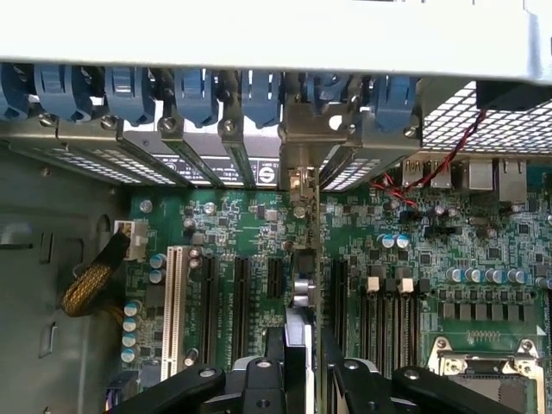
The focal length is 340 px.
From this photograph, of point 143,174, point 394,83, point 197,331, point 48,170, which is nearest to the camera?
point 394,83

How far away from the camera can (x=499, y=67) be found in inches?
2.88

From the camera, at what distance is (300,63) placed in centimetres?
7.2

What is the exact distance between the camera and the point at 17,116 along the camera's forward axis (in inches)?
4.24

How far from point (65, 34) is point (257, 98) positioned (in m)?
0.049

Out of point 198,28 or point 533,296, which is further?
point 533,296

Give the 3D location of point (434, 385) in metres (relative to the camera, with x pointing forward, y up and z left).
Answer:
(0.090, -0.047, -0.042)

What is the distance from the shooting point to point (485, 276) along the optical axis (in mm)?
219

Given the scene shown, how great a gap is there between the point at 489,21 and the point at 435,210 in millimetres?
155

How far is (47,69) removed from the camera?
3.77 inches

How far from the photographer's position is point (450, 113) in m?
0.133

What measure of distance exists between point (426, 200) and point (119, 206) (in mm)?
200

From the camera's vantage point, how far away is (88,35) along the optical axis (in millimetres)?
71

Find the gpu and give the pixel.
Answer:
(304, 293)

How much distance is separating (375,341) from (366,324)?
0.038 feet

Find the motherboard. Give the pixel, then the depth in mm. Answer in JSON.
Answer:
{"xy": [414, 250], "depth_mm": 221}

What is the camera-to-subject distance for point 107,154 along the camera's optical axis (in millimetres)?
135

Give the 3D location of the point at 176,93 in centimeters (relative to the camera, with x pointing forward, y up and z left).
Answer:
(9.9, 3.5, 2.9)

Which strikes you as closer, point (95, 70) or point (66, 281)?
point (95, 70)
